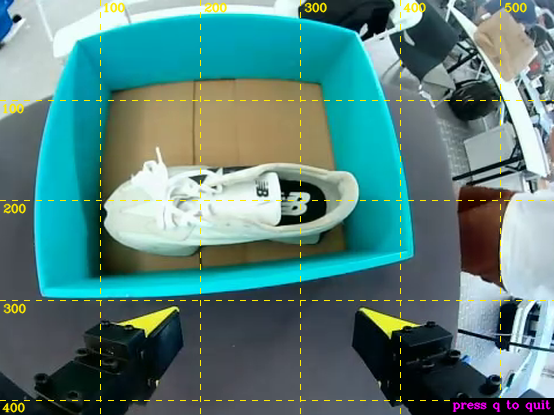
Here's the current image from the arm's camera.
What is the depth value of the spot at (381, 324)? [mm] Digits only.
86
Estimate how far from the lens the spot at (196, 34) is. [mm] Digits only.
237
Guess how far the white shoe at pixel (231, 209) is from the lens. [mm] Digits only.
225
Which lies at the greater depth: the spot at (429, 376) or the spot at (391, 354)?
spot at (391, 354)
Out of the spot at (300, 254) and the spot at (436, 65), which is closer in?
spot at (300, 254)
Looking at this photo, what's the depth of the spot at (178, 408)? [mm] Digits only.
256
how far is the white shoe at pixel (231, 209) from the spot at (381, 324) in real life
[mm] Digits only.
169
